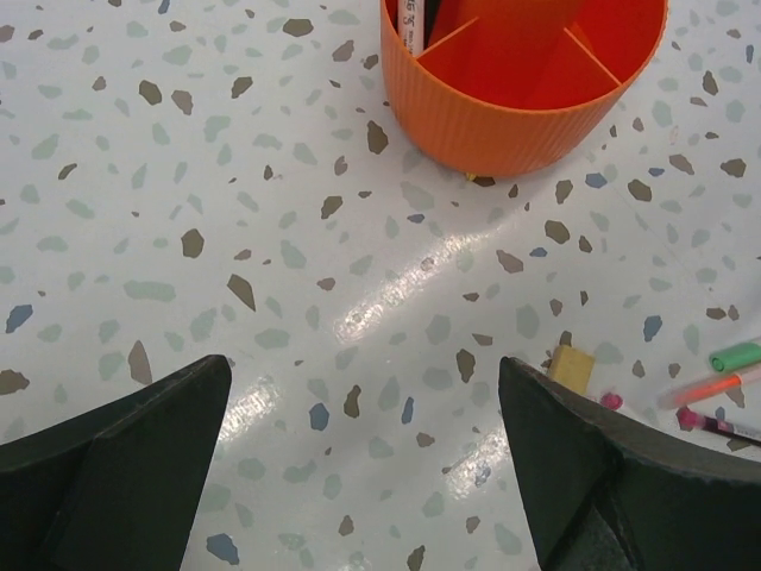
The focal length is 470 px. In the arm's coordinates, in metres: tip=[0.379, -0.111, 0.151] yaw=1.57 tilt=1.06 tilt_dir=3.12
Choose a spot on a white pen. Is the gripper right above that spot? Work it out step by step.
White pen: at (413, 24)
Spot straight below the gripper: (363, 379)
Error right in the picture ≈ 0.026 m
Error up in the picture ≈ 0.192 m
Picture right, in the arm's axes = (cos(yaw), sin(yaw)) = (cos(1.57), sin(1.57)) = (0.001, 1.000)
Picture up, in the arm's axes = (-sin(yaw), cos(yaw)) = (-1.000, 0.001)
Move = error right * picture right + error up * picture up = 0.026 * (0.001, 1.000) + 0.192 * (-1.000, 0.001) = (-0.192, 0.026) m
Target = tip + move = (0.379, -0.111) + (-0.192, 0.026) = (0.187, -0.085) m
Distance to move = sqrt((-0.192)^2 + 0.026^2) = 0.194 m
Lined up (within 0.02 m)? 0.194 >= 0.02, so no
